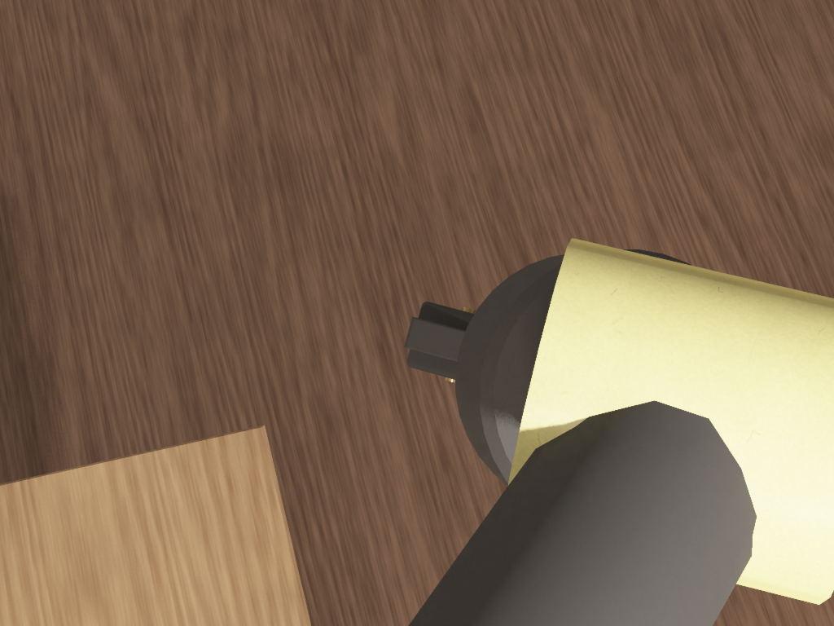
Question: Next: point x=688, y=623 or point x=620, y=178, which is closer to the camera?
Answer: point x=688, y=623

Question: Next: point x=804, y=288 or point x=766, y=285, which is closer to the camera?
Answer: point x=766, y=285

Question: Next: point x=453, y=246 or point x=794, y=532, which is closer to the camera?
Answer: point x=794, y=532

